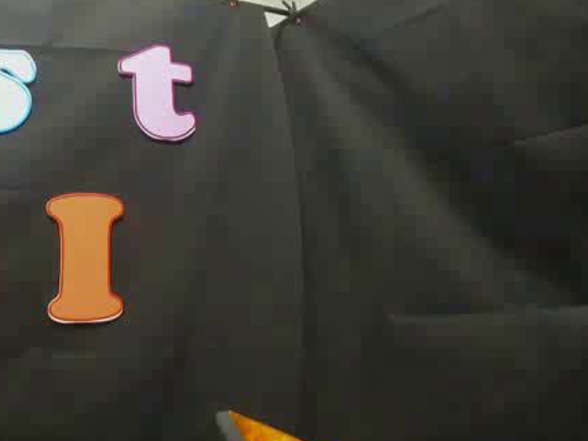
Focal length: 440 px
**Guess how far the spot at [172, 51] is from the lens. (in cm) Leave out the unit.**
117.3

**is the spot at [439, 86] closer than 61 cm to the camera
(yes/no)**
no

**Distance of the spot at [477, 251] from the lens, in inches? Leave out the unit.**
39.5

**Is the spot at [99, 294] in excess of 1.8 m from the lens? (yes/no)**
no

